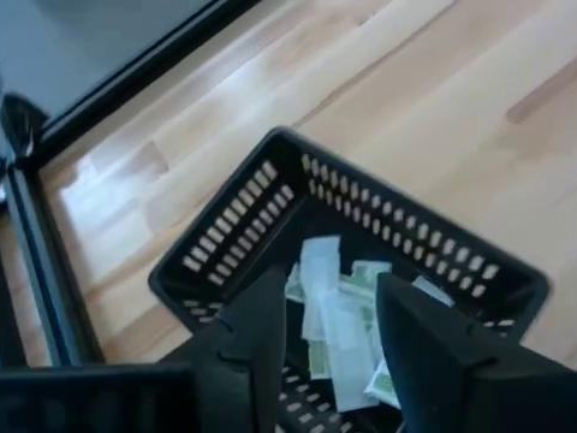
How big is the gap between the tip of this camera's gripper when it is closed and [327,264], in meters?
0.12

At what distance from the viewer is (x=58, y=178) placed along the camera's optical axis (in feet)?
1.11

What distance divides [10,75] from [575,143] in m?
2.53

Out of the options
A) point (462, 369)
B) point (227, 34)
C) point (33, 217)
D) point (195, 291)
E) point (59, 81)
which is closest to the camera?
point (462, 369)

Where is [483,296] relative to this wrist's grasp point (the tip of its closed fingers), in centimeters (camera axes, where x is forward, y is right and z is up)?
(7.6, 8.1, -1.9)

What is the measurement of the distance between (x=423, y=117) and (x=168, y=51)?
225 millimetres

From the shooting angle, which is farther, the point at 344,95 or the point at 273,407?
the point at 344,95

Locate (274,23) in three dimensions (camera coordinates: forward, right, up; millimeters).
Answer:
(332, -12, 164)

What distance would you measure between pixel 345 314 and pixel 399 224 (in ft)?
0.19

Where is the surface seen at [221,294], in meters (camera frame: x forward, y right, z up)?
(0.238, -0.040, -0.047)

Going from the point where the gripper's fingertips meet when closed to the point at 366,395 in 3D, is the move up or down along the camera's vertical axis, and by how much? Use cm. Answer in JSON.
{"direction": "down", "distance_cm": 6.9}

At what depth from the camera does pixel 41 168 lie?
35.1cm

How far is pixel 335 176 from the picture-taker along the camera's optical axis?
202 mm

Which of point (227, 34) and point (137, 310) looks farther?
point (227, 34)

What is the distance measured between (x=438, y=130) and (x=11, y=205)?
0.33 m

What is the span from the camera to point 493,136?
23.4 centimetres

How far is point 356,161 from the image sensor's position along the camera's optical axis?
257 mm

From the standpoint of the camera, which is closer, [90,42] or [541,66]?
[541,66]

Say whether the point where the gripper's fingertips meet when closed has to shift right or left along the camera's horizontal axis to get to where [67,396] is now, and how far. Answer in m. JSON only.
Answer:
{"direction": "left", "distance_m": 0.034}

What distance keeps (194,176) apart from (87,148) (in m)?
0.12

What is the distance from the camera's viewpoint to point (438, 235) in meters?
0.18

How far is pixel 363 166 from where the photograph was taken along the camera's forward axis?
254 millimetres

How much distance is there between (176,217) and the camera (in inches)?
11.21

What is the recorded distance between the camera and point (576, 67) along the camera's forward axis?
23.4cm

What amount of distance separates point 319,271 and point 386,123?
112 millimetres

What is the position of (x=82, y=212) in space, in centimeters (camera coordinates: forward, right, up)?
(31.5, -16.5, 0.3)

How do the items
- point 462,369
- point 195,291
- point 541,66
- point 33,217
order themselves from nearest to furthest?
point 462,369
point 195,291
point 541,66
point 33,217
